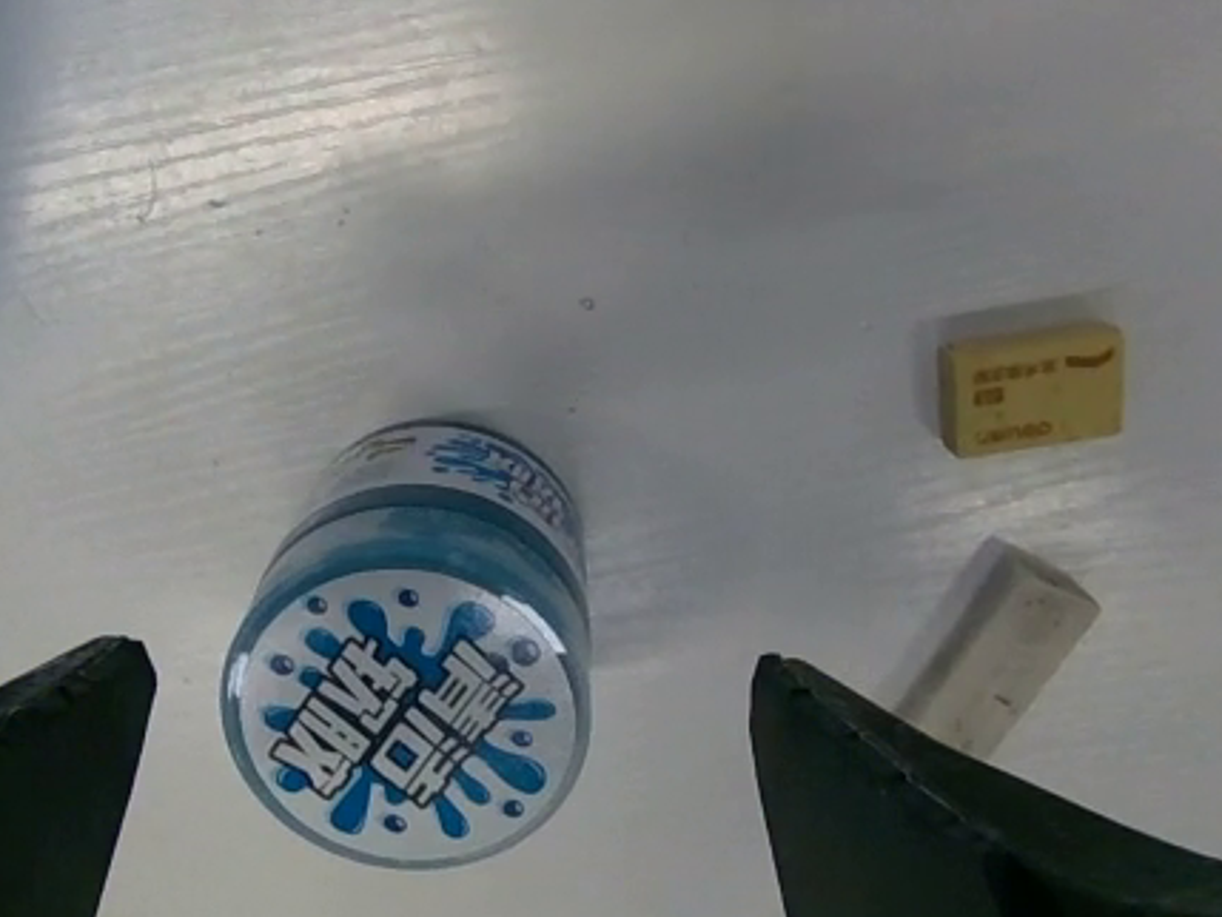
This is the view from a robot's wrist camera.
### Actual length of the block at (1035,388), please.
around 3.5 centimeters

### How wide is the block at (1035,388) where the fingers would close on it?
around 2.3 centimeters

